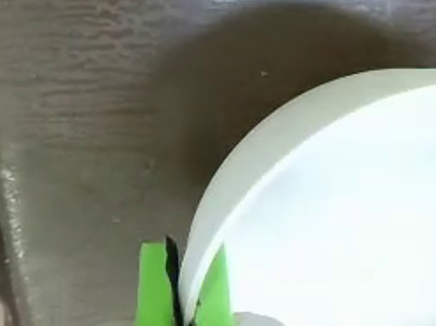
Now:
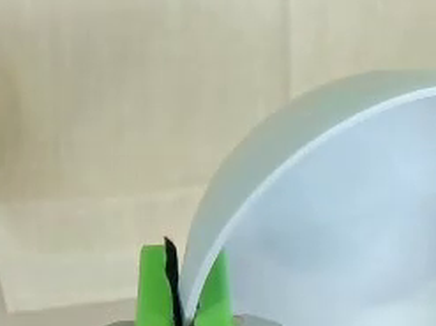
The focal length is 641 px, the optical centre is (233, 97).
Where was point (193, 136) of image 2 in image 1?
out of view
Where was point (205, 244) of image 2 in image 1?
moved
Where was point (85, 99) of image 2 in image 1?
out of view
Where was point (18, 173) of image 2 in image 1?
out of view
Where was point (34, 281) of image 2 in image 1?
out of view
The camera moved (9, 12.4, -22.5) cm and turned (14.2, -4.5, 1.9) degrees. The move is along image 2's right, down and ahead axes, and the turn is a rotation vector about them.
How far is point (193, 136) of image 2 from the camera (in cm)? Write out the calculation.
Same point in image 1: out of view, so can't triangulate
Estimated depth ≈ 41.0 cm
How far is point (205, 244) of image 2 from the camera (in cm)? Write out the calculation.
Same point in image 1: it moved, so can't triangulate
Estimated depth ≈ 13.0 cm
